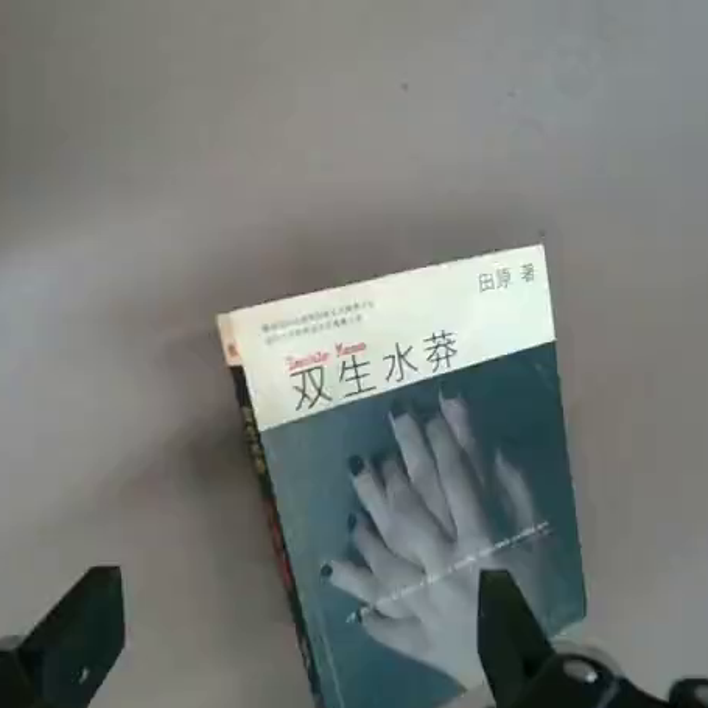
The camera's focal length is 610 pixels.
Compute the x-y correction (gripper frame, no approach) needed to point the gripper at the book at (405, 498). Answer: It's 3.9 cm right and 2.0 cm down.
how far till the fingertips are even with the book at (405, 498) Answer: 12.8 cm forward.
